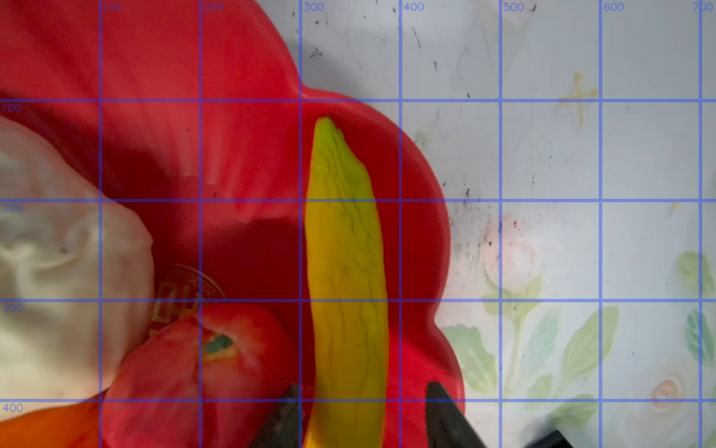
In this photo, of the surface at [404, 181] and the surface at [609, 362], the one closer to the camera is the surface at [404, 181].
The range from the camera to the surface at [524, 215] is 164 mm.
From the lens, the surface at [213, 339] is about 91 mm away.
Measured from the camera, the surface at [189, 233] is 125 mm away.
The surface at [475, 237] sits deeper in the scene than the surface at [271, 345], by 64 mm.
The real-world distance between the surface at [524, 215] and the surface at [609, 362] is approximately 115 mm.
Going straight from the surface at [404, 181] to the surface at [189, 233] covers 95 mm.
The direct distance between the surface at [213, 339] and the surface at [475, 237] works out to 135 mm.
